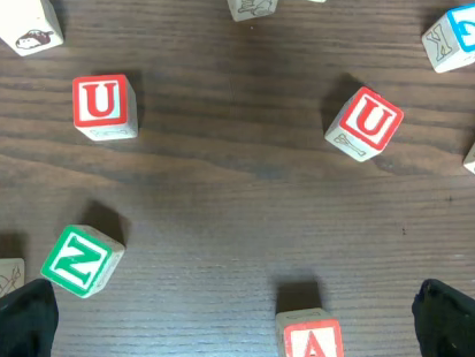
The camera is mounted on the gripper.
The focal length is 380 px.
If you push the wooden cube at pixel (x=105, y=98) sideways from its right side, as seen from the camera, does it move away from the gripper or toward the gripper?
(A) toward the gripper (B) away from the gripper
B
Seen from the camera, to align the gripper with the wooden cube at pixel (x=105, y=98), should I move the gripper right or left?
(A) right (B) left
B
